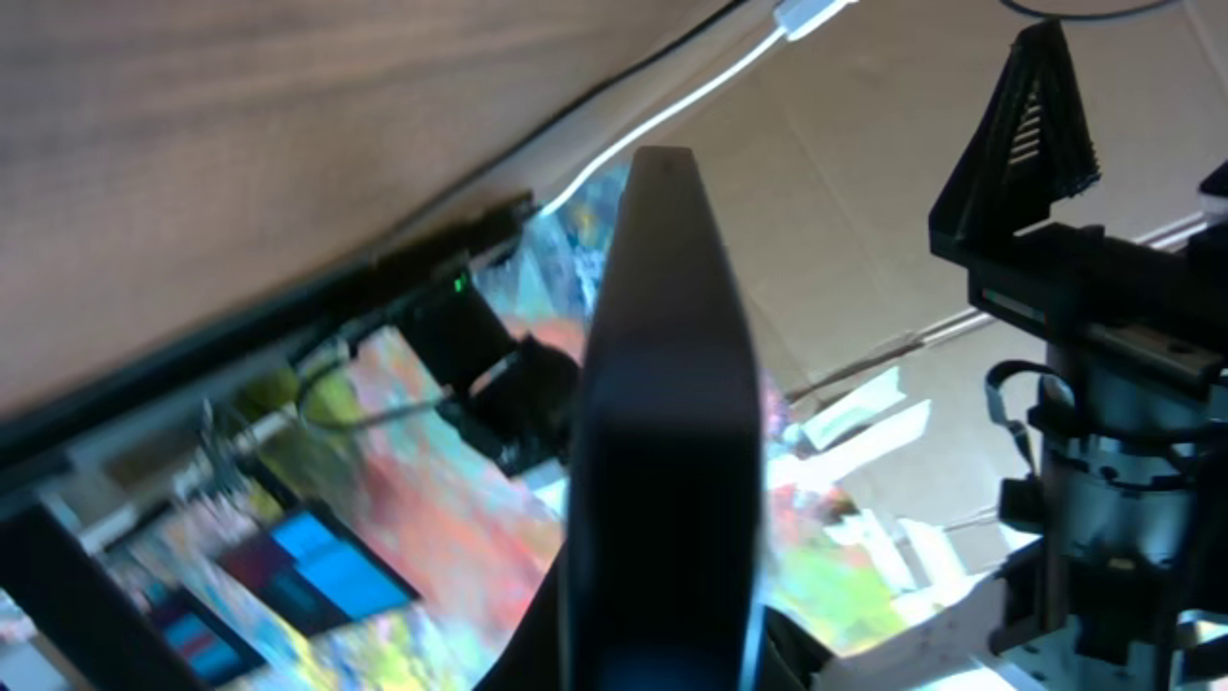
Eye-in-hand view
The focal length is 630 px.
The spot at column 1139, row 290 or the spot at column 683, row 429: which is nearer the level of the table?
spot at column 683, row 429

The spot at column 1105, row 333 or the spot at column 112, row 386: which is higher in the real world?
spot at column 1105, row 333

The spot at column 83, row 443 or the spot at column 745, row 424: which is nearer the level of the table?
spot at column 83, row 443

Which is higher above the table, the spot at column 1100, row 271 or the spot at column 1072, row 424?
spot at column 1072, row 424

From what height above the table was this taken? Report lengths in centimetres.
7.0

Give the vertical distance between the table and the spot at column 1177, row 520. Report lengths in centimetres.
27.7

